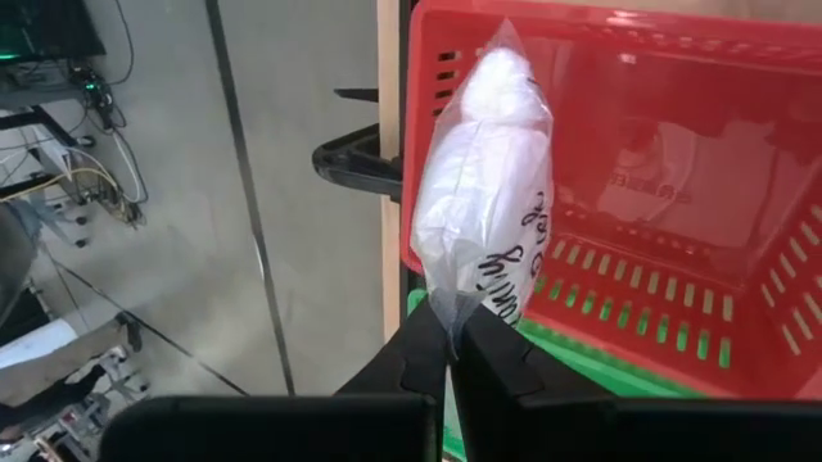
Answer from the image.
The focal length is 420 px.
width of the white plastic-wrapped packet: 37 mm.
lens-to-white plastic-wrapped packet distance: 104 mm.
